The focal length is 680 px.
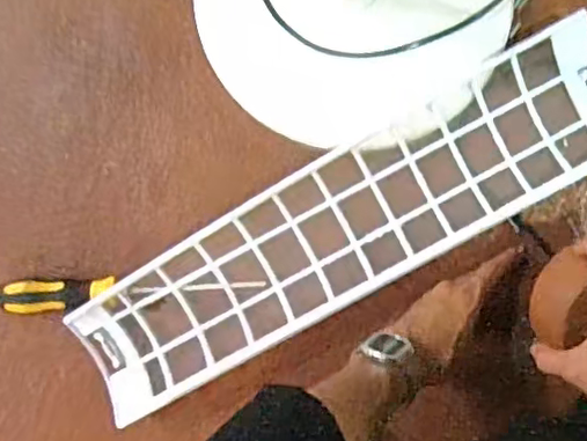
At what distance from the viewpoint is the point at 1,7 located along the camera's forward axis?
68.2cm

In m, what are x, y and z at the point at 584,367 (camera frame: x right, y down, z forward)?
(0.213, 0.108, 0.481)

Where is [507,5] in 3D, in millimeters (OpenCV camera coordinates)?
(194, -196, 587)

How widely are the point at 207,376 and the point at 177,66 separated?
28.7 centimetres

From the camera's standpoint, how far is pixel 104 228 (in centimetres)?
68.8

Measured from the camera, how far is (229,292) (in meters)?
0.654

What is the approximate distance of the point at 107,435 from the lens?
2.316 feet

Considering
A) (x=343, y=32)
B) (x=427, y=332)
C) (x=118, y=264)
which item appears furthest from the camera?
(x=118, y=264)

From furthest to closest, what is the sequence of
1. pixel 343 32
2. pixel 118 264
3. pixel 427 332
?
1. pixel 118 264
2. pixel 343 32
3. pixel 427 332

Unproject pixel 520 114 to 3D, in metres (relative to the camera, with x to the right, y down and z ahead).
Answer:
(0.211, -0.099, 0.606)

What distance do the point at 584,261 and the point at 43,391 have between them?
0.519 meters

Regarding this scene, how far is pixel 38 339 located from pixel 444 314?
390mm

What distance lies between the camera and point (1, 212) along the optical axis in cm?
70.5

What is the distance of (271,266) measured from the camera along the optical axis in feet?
2.108

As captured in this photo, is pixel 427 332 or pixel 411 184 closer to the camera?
pixel 427 332

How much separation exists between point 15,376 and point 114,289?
148 mm

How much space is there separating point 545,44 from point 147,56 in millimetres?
371

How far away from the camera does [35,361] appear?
2.311ft

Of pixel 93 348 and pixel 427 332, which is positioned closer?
pixel 427 332

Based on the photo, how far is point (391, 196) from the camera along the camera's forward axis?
0.624 meters

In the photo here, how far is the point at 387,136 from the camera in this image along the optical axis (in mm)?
604

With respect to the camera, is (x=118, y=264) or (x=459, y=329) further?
(x=118, y=264)

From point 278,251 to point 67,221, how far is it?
0.687ft
